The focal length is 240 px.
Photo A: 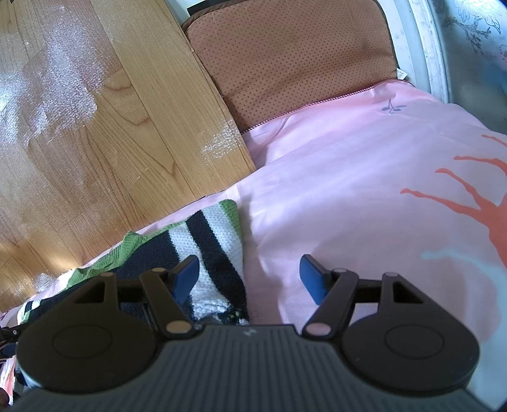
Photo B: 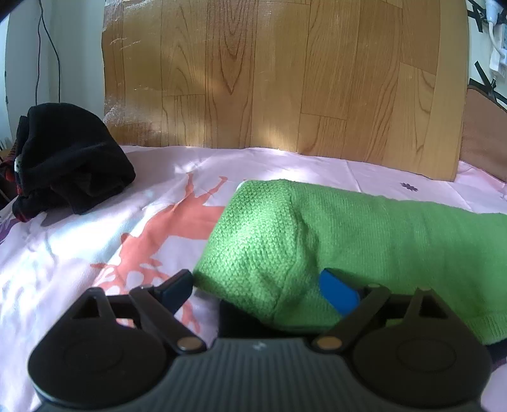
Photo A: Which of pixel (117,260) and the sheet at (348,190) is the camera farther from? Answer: Pixel (117,260) is the more distant one.
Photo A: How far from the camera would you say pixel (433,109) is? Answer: The depth is 24.3 cm.
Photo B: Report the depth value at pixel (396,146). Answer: 39.0 cm or so.
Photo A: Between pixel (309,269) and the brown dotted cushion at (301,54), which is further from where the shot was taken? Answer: The brown dotted cushion at (301,54) is further.
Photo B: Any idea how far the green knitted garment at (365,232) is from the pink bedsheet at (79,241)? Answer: Somewhere around 23.8 cm.
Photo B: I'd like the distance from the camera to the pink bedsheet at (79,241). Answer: Approximately 17.1 cm.
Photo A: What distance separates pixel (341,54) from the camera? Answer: Estimated at 25.3 cm.
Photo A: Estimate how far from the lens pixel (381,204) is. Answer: Maybe 17.6 cm.
